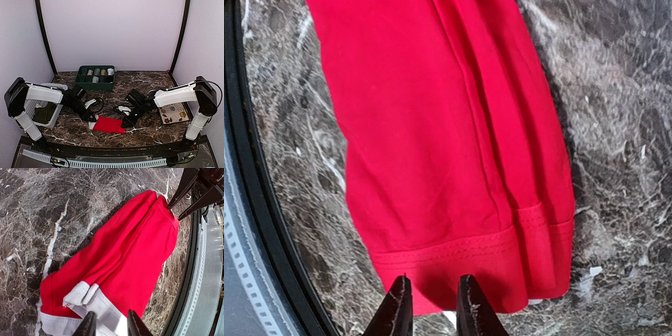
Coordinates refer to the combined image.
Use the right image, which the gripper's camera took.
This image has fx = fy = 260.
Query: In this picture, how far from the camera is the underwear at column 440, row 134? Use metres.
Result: 0.096 m.
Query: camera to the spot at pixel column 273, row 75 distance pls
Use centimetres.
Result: Roughly 16.3 cm from the viewpoint.
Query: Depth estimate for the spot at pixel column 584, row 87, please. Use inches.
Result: It's 4.0 in away.
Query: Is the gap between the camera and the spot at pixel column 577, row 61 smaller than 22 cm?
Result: Yes
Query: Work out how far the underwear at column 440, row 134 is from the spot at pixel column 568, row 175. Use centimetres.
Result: Approximately 5.1 cm.
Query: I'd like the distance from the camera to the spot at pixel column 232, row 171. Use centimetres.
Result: Looks like 18.9 cm.
